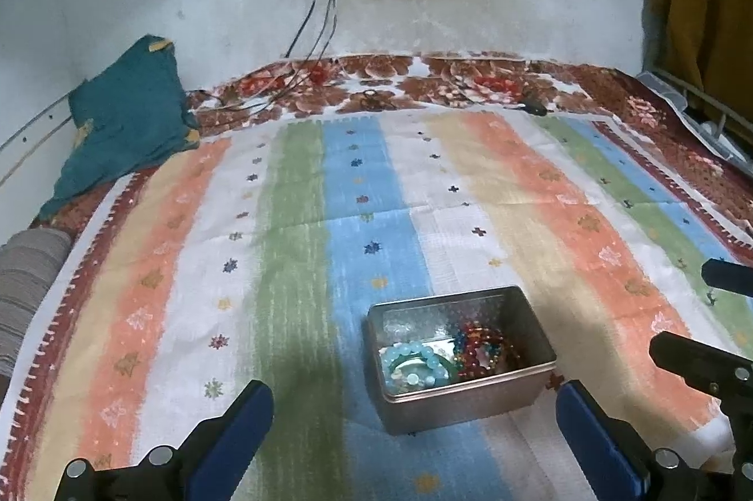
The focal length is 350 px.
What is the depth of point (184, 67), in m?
0.766
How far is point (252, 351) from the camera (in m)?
0.326
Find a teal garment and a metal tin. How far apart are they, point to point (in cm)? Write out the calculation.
Teal garment: at (136, 120), depth ≈ 61.4 cm
Metal tin: at (425, 319), depth ≈ 32.6 cm
Gap across the image ≈ 85.7 cm
Depth gap = 61.4 − 32.6 = 28.8 cm
Straight-line distance = √(gap across the image² + depth gap²) = √(85.7² + 28.8²) = 90.4 cm
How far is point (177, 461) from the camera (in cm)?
6.4
